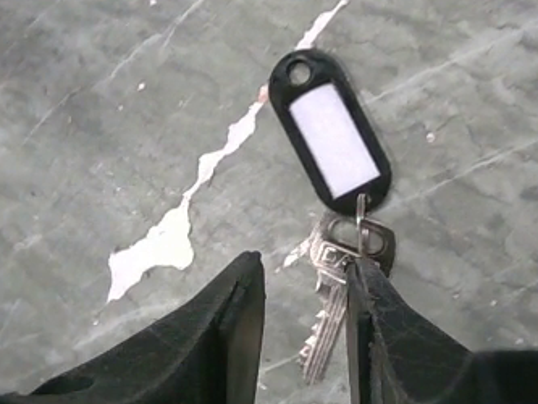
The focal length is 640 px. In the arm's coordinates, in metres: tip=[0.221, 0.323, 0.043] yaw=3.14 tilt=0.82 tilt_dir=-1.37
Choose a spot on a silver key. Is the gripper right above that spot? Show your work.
Silver key: pixel (325, 293)
Where the gripper would land: (342, 241)
Gap right in the picture ≈ -0.005 m
Gap up in the picture ≈ -0.015 m
Picture right, in the arm's axes = (cos(yaw), sin(yaw)) = (cos(3.14), sin(3.14)) = (-1.000, 0.002)
Picture up, in the arm's axes = (-sin(yaw), cos(yaw)) = (-0.002, -1.000)
Move = gap right * picture right + gap up * picture up = -0.005 * (-1.000, 0.002) + (-0.015) * (-0.002, -1.000) = (0.005, 0.015) m
Goal = tip + move = (0.221, 0.323) + (0.005, 0.015) = (0.226, 0.338) m
Length of the move = sqrt(0.005^2 + 0.015^2) = 0.016 m
Lined up (within 0.02 m)? 0.016 < 0.02, so yes
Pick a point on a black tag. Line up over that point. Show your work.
Black tag: pixel (330, 131)
Where the gripper would land: (342, 241)
Gap right in the picture ≈ -0.003 m
Gap up in the picture ≈ 0.031 m
Picture right, in the arm's axes = (cos(yaw), sin(yaw)) = (cos(3.14), sin(3.14)) = (-1.000, 0.002)
Picture up, in the arm's axes = (-sin(yaw), cos(yaw)) = (-0.002, -1.000)
Move = gap right * picture right + gap up * picture up = -0.003 * (-1.000, 0.002) + 0.031 * (-0.002, -1.000) = (0.003, -0.031) m
Goal = tip + move = (0.221, 0.323) + (0.003, -0.031) = (0.224, 0.292) m
Length of the move = sqrt(0.003^2 + (-0.031)^2) = 0.031 m
Lined up before moving (within 0.02 m)? 0.031 >= 0.02, so no
